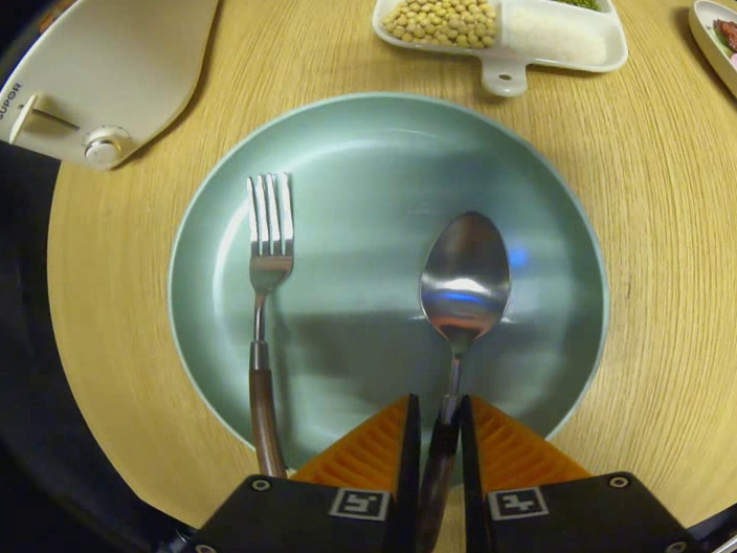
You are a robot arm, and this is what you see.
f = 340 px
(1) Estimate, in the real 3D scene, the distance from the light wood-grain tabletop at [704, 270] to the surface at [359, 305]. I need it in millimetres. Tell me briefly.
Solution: The distance from the light wood-grain tabletop at [704, 270] to the surface at [359, 305] is 194 millimetres.
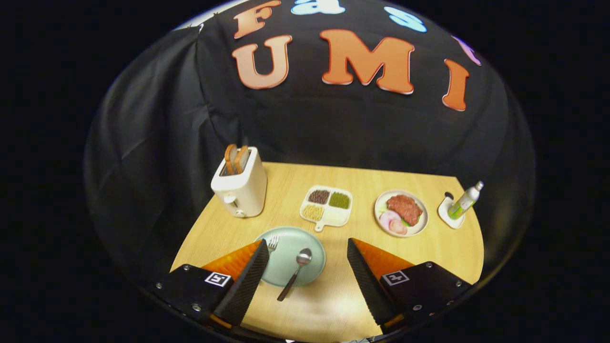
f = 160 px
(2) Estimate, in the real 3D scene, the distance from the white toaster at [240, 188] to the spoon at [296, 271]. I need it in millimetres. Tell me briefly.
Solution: The distance from the white toaster at [240, 188] to the spoon at [296, 271] is 286 millimetres.
